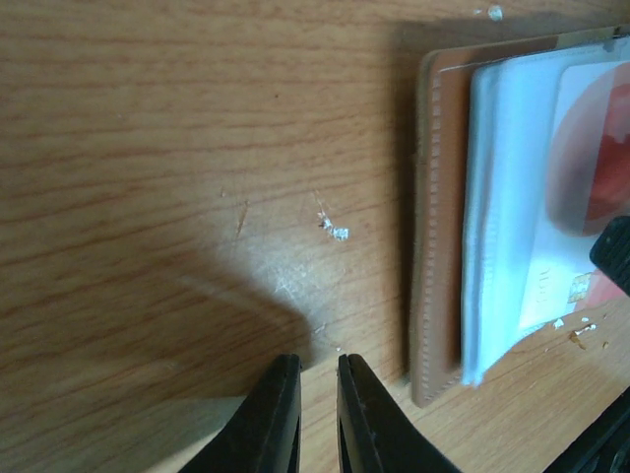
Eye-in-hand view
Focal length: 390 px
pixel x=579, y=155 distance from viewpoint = 11cm
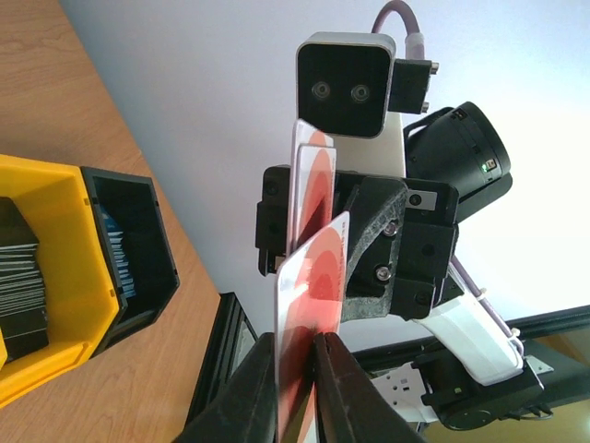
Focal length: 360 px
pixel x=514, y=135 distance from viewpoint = 62cm
